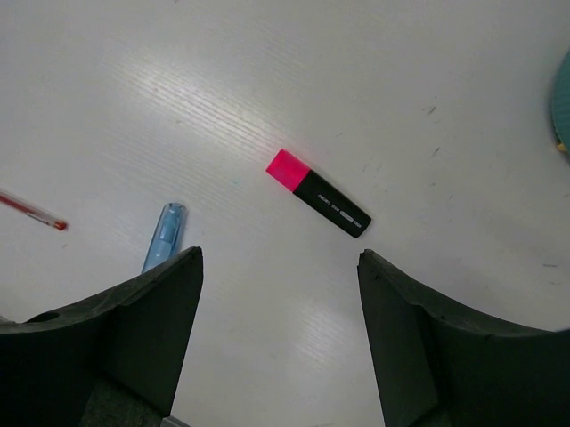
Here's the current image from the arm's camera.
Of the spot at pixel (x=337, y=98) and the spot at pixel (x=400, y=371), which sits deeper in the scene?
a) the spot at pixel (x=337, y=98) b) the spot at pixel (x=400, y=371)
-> a
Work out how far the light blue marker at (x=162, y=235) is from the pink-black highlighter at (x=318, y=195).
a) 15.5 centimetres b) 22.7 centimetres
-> a
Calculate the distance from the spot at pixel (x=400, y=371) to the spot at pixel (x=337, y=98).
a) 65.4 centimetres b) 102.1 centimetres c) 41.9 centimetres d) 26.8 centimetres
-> d
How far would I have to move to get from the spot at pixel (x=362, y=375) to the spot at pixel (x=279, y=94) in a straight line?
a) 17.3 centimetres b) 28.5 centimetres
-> b
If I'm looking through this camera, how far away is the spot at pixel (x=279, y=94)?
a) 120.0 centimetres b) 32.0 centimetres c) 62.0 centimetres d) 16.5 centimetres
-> b
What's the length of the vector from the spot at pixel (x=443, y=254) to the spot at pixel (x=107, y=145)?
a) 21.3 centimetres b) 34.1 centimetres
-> b
